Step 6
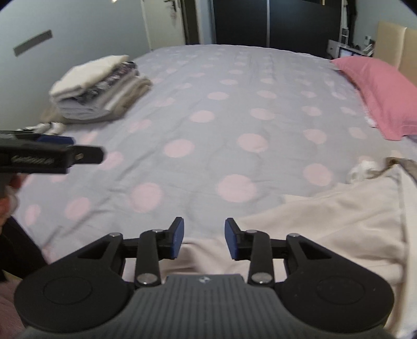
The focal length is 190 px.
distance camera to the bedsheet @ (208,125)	21 inches
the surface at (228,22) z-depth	73 inches
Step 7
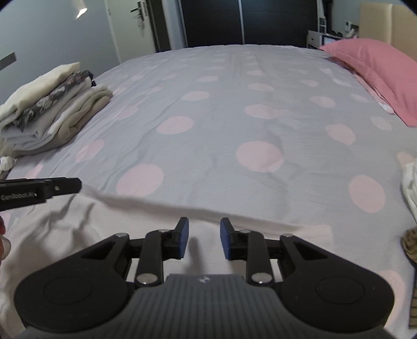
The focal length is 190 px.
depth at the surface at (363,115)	14 inches
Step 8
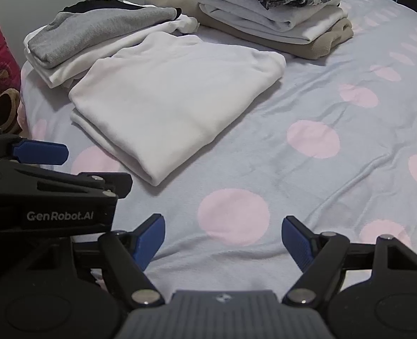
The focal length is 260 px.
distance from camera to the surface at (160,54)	16 inches
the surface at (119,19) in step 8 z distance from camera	16 inches
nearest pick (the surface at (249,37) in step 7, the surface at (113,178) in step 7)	The surface at (113,178) in step 7
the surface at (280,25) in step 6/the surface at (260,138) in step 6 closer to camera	The surface at (260,138) in step 6
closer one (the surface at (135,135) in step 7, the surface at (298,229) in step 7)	The surface at (298,229) in step 7
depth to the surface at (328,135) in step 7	12 inches
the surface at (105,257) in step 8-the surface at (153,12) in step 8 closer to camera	The surface at (105,257) in step 8
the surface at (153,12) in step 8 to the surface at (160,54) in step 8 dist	5 inches
